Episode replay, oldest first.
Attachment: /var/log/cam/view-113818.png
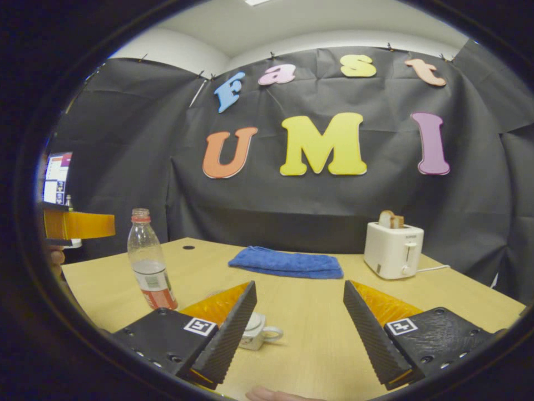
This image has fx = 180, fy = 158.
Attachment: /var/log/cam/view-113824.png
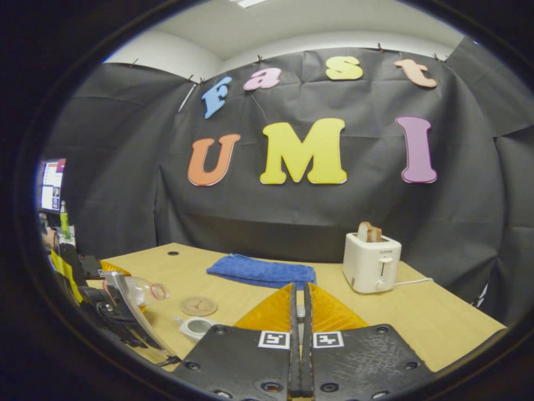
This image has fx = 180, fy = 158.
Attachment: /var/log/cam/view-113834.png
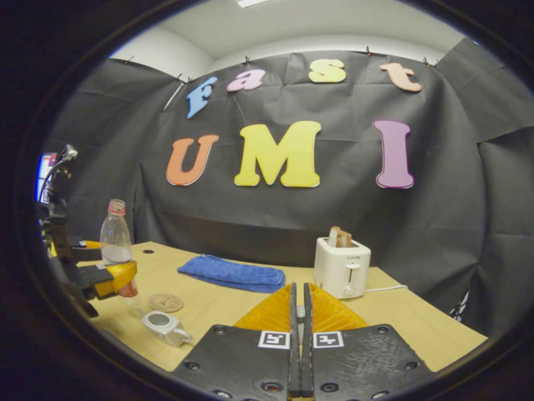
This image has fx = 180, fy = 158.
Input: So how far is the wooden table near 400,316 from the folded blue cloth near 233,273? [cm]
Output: 49.1 centimeters
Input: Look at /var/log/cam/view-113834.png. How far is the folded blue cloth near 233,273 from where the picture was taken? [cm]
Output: 52.2 centimeters
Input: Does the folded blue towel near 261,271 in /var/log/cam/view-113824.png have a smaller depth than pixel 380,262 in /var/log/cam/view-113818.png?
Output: no
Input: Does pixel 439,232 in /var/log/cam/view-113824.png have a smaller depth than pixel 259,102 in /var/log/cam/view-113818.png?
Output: yes
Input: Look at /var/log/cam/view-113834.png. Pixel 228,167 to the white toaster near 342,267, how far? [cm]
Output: 62.9 centimeters
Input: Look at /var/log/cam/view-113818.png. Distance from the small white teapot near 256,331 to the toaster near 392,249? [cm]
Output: 38.5 centimeters
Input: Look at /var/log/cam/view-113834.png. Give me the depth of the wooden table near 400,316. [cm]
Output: 22.9 centimeters
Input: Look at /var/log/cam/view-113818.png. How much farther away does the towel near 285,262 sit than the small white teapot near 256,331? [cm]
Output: 35.7 centimeters
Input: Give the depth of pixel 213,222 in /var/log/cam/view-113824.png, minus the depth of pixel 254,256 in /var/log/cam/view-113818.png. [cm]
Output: 22.7 centimeters
